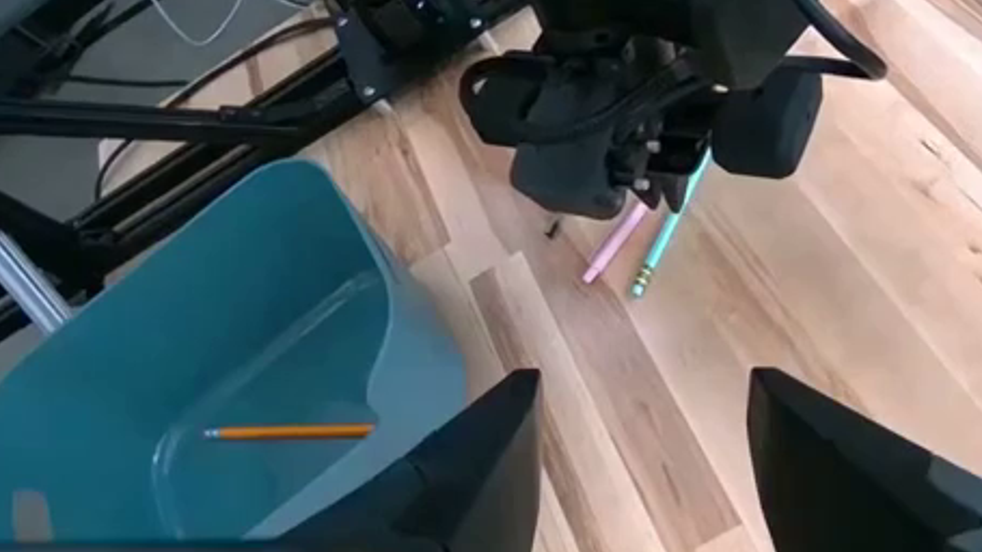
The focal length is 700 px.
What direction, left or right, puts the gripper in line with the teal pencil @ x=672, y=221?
Right, as far as I can tell.

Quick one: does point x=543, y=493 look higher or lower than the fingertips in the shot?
Point x=543, y=493 is lower in the shot.

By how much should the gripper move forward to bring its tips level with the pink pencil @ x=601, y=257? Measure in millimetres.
348 millimetres along the approach axis.

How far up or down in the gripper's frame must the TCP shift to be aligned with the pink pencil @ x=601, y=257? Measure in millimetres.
Shift 97 millimetres down.

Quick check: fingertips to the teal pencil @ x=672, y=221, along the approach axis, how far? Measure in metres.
0.353 metres ahead.

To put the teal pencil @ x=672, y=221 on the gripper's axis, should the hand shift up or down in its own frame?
The gripper should go down.

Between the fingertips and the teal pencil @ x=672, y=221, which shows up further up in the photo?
The teal pencil @ x=672, y=221 is further up in the photo.

